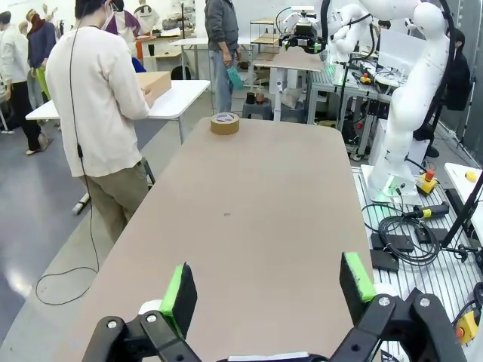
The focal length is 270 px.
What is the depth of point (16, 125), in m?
3.31
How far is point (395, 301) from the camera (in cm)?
8.6
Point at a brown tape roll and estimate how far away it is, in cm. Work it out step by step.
Pixel: (225, 124)
Opposite edges: (210, 123), (238, 123)
Apparent size = 238 - 210 = 28 px
Real size ~ 10.6 cm
Distance from the camera = focal length * real size / apparent size = 270 * 10.6 / 28 = 102.2 cm
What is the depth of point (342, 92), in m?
2.11
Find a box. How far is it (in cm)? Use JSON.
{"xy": [156, 82], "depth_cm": 135.8}
